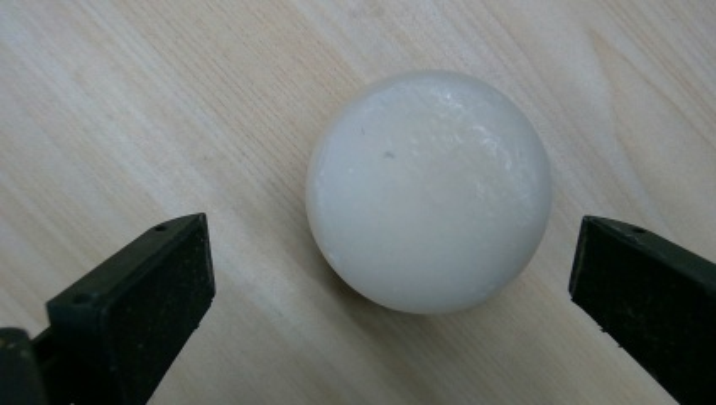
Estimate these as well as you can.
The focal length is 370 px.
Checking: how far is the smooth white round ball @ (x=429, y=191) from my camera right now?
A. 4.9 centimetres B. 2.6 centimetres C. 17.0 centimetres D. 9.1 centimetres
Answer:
D
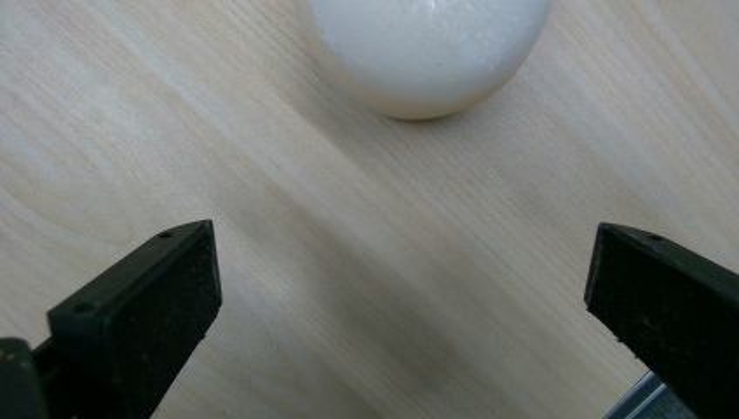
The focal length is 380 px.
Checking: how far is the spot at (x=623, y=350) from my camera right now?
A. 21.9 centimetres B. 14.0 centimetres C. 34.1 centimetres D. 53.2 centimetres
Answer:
B
